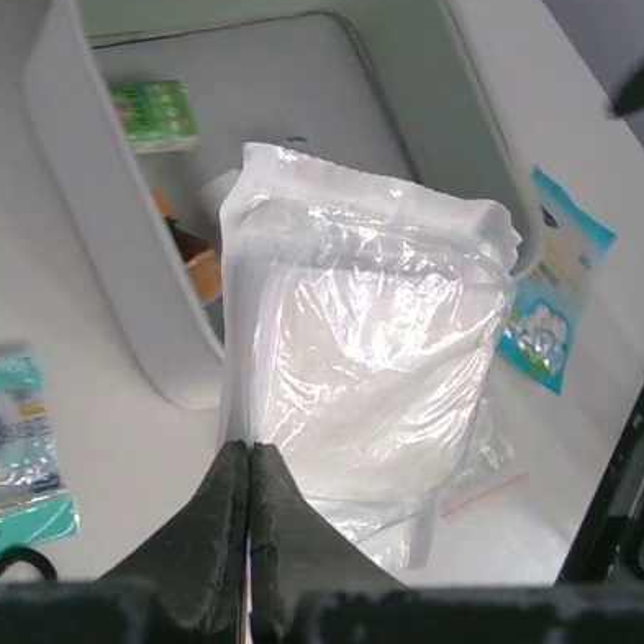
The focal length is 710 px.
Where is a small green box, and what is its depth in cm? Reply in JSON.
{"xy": [149, 104], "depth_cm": 37.5}
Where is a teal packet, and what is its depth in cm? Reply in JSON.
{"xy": [551, 295], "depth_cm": 53.6}
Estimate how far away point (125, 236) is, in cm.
32.9
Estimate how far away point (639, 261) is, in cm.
62.6
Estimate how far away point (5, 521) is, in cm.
32.4
